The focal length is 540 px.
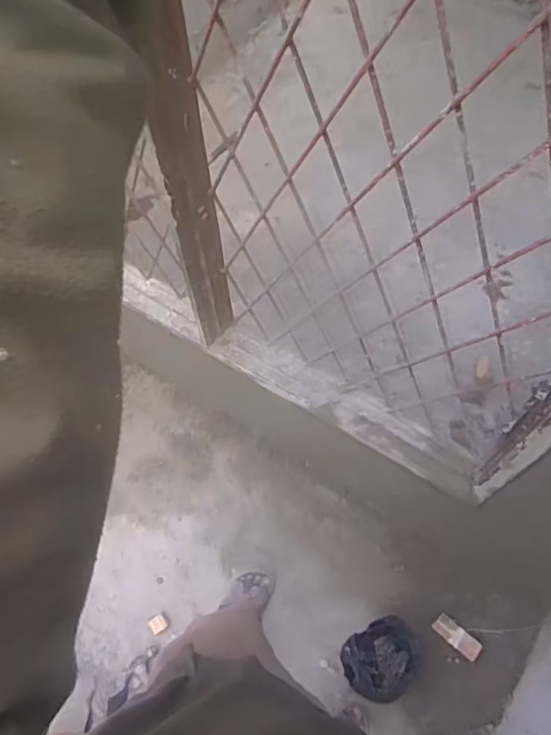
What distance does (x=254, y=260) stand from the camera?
1.137 m

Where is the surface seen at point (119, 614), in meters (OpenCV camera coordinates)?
(-0.430, 0.682, 1.484)

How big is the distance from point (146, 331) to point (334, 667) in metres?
1.167

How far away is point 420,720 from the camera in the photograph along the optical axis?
137.2 cm

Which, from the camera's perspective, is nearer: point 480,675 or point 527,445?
point 527,445

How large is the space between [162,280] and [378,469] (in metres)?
0.846

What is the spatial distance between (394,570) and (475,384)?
2.201 ft

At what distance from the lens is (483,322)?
2039 millimetres

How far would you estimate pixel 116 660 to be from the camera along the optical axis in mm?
1435

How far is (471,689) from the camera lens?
1.407 metres

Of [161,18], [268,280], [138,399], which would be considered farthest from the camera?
[138,399]

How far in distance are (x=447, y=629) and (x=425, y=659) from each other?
9.7 centimetres

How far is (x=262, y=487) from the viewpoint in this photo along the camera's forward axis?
1.653 metres

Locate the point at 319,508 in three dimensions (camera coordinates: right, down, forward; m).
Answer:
(0.135, 0.428, 1.635)

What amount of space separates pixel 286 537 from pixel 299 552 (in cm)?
5.8

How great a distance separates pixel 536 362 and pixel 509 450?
1.001 metres

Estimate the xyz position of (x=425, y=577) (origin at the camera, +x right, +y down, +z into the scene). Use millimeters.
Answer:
(437, 610, 1561)

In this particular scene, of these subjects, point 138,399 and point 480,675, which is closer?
point 480,675

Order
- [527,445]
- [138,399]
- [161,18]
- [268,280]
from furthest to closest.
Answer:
1. [138,399]
2. [268,280]
3. [527,445]
4. [161,18]

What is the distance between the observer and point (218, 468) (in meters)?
1.696

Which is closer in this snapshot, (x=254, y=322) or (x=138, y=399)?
(x=254, y=322)

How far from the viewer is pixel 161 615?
1.497 metres

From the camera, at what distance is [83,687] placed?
1.368 m
